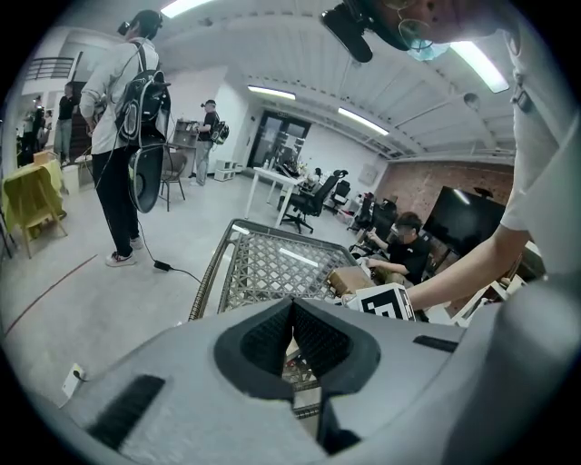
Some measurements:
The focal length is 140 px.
Q1. Distance between point <187, 126> and point <405, 167> please
I need it in cm. Spell it out.
A1. Five hundred sixty-seven centimetres

Q2. What depth does the camera see point <388, 177> at? I need it in cm. Spell it out.
A2. Three hundred seventy-eight centimetres

Q3. depth from camera for point <236, 153>
I need it in cm. Spell it out.
A3. Three hundred ninety-five centimetres

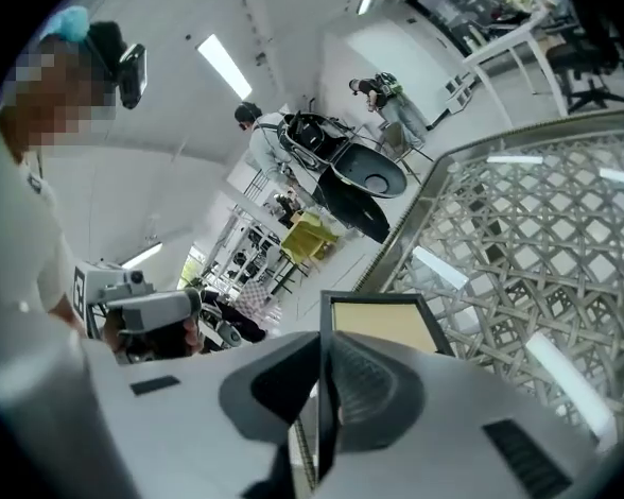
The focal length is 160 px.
Q4. Distance between point <219, 127> and point <465, 299> please
I need it in cm. Spell it out.
A4. Three hundred sixty-one centimetres

Q5. What depth does the camera see point <465, 299> at? I need it in cm. Spell it out.
A5. Twelve centimetres

Q6. depth from camera for point <437, 292>
I need it in cm. Spell it out.
A6. Sixteen centimetres

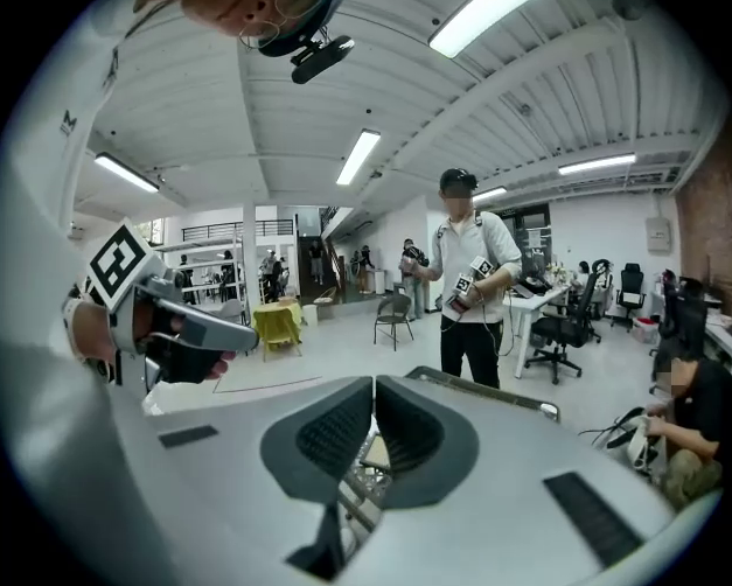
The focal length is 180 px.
Q7. Distance between point <427, 355> and point <382, 360> please
I need it in cm. Spell it out.
A7. Fifty-nine centimetres

Q8. What depth does the camera see point <396, 322> at? I need it in cm. Spell it out.
A8. Two hundred thirty-two centimetres

Q9. depth from camera for point <419, 339>
I need it in cm. Spell it out.
A9. Two hundred sixty-two centimetres

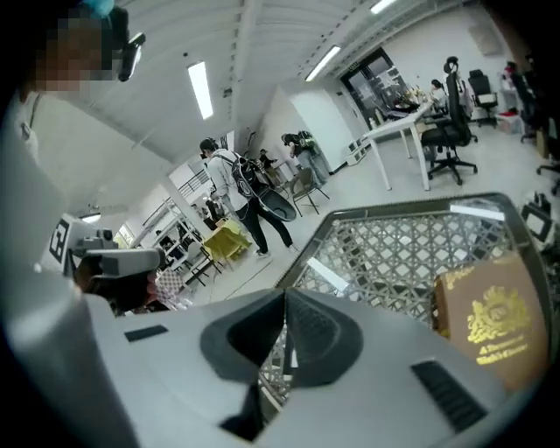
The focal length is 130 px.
Q10. Distance between point <341, 113> and point <236, 233> please
I need it in cm. Spell it out.
A10. Four hundred forty-six centimetres

Q11. What depth does the camera see point <341, 113> at? I need it in cm. Spell it out.
A11. Three hundred sixteen centimetres

Q12. depth from camera for point <236, 233>
I need it in cm. Spell it out.
A12. Two hundred seven centimetres

